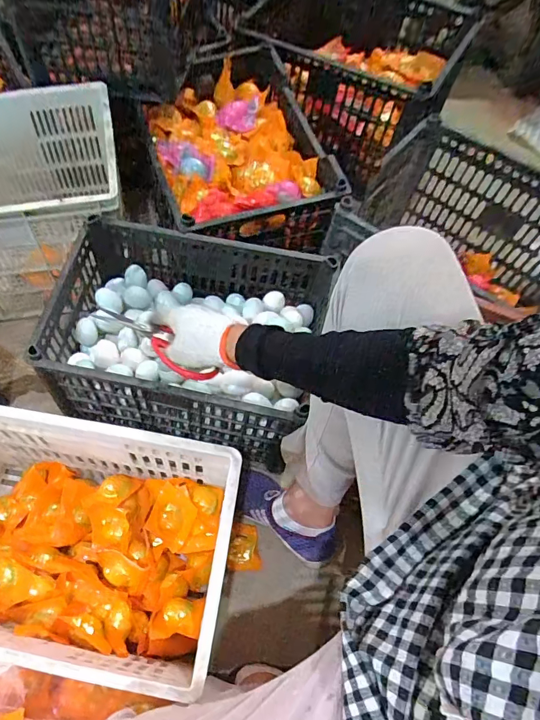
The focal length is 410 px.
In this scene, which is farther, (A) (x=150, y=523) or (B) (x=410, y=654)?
(A) (x=150, y=523)

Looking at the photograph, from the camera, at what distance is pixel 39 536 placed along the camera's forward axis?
0.578 meters

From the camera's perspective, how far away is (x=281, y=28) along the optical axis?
4.660 ft

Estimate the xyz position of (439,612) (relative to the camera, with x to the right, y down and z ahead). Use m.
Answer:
(0.134, 0.210, 0.318)

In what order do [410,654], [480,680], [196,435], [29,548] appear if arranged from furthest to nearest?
[196,435] > [29,548] > [410,654] > [480,680]

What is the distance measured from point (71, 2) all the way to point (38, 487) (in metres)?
0.863

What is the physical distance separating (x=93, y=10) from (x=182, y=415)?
759 millimetres

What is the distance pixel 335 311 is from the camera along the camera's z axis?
1.639 ft

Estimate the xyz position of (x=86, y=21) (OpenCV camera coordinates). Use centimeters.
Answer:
(-35.9, -58.2, 90.4)

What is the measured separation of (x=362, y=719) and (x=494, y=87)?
1430 mm

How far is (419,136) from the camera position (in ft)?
3.189

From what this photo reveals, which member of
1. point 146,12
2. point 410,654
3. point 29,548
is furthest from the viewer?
point 146,12

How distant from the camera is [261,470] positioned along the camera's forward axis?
77.3 cm

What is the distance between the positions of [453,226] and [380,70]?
0.426 m

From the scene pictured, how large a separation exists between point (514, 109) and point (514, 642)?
55.30 inches

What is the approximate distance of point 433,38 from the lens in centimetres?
128.9

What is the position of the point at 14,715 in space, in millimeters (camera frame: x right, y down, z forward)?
(-273, 384, 316)

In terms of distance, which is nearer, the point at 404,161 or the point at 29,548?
the point at 29,548

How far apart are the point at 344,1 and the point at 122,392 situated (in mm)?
1206

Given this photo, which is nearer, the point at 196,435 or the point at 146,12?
the point at 196,435

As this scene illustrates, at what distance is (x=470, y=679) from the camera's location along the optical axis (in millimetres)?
209

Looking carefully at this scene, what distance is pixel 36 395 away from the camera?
80.5 cm

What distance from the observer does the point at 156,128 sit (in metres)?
0.996
